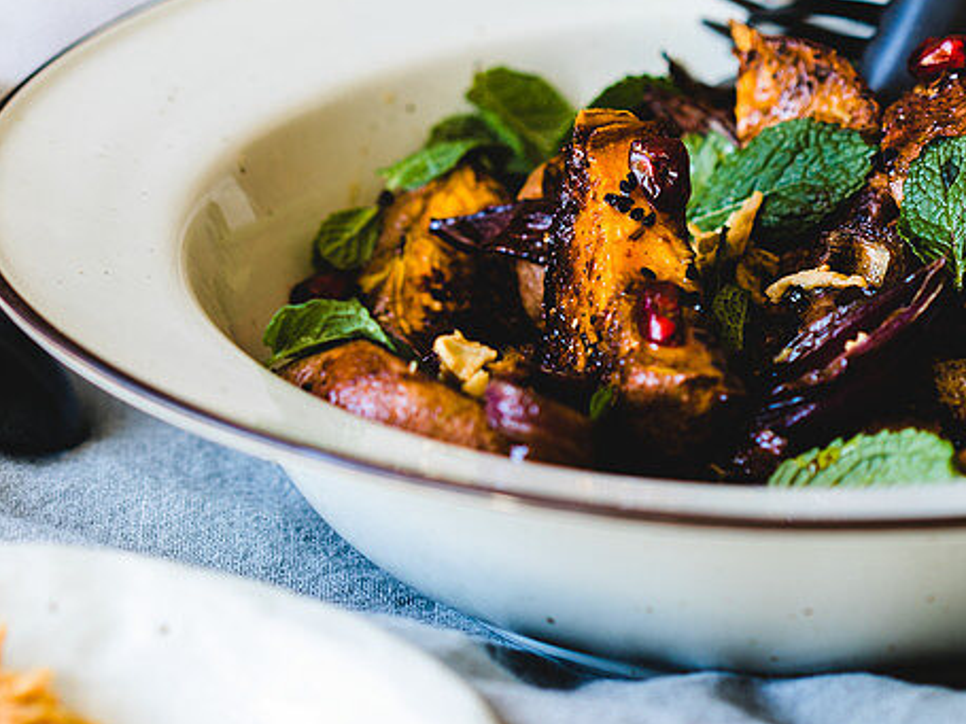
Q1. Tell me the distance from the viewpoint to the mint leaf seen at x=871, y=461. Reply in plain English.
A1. Roughly 26.2 inches.

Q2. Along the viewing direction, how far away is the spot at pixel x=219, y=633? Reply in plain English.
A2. It's 25.6 inches away.

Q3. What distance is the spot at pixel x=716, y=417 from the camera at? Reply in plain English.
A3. It's 26.7 inches away.

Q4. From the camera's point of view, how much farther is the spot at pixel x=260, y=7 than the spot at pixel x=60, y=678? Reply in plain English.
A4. The spot at pixel x=260, y=7 is 5.3 inches farther back.

